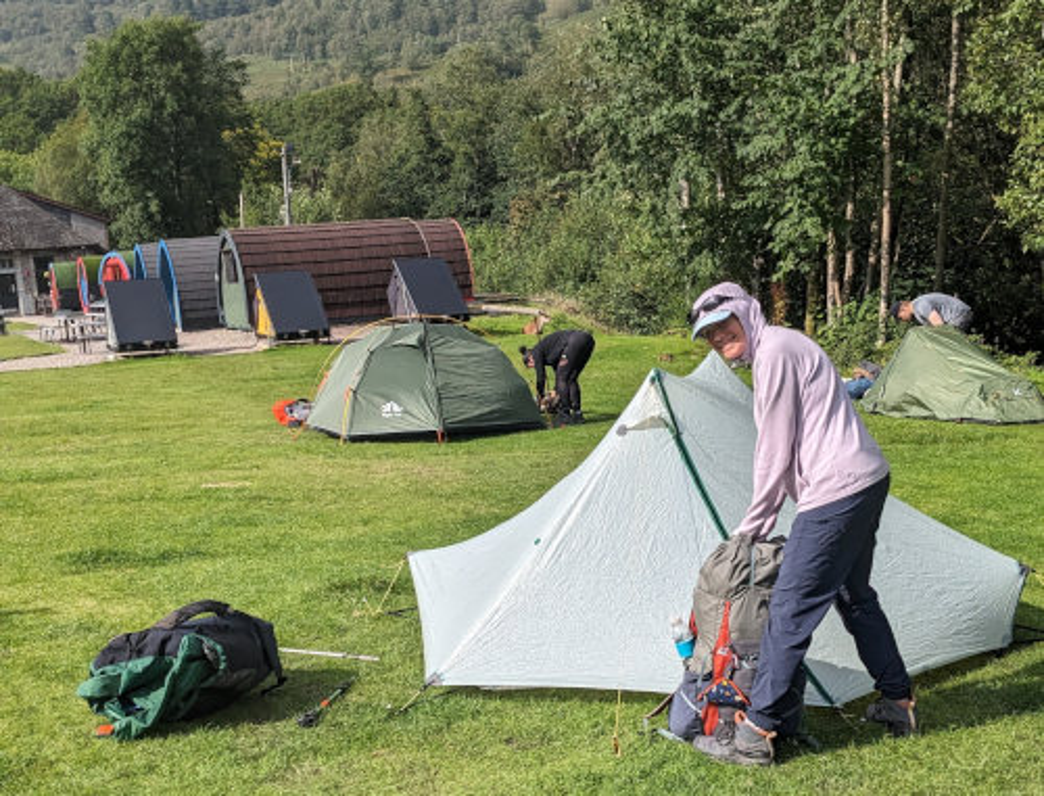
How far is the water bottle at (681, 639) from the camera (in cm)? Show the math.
Edges: (678, 617), (689, 659)
Actual span ≈ 19.8 cm
Span in pixels = √((689 - 678)² + (659 - 617)²) = 43 px
Focal length ≈ 1210 px
Depth = focal length · actual span / span in pixels = 1210 · 19.8 / 43 = 557.2 cm
